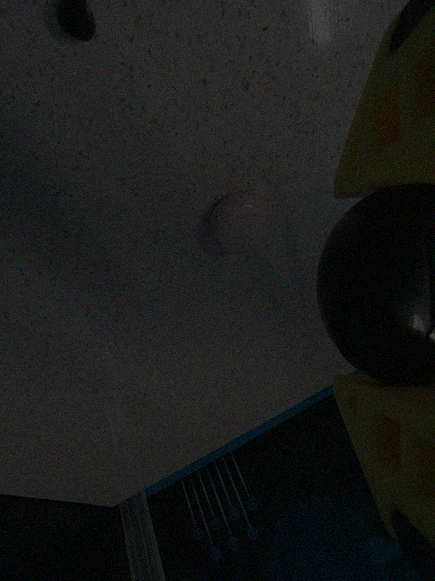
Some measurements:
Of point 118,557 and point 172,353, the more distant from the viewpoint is point 118,557.
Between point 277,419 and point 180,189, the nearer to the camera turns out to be point 180,189.
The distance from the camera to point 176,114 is 20.4 centimeters.
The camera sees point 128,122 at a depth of 19.7 centimeters.
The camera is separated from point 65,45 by 16.4 centimeters.
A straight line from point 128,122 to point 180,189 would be 5.5 centimeters long.
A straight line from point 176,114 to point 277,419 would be 58.3 centimeters long.
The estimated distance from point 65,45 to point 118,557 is 71.0 centimeters.
